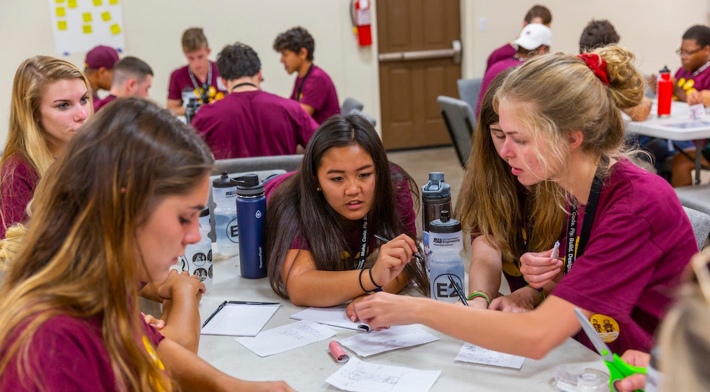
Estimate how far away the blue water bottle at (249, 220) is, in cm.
209.2
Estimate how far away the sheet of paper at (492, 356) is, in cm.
151.2
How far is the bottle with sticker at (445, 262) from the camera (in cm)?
184.9
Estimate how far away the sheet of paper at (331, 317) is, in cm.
181.2
